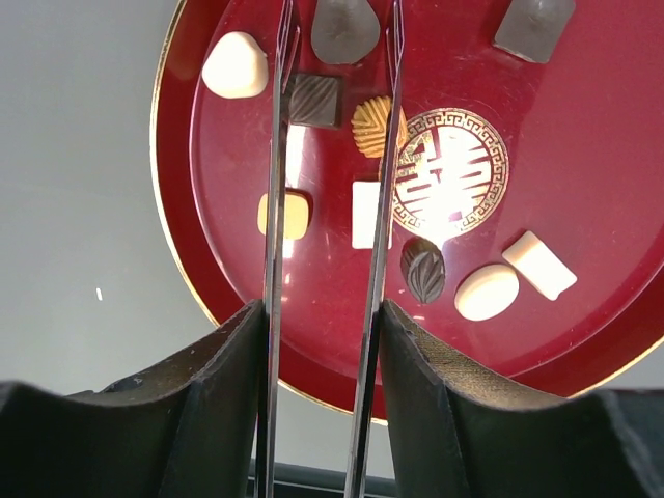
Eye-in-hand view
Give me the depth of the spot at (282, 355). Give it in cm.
Somewhere near 25.5 cm.
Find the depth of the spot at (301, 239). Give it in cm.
Around 23.9 cm.
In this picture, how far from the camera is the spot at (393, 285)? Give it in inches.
Approximately 9.7 in.
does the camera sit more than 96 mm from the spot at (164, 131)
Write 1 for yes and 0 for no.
1
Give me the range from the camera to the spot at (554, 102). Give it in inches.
About 8.2 in.
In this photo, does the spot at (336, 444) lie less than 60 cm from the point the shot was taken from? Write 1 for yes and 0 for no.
1
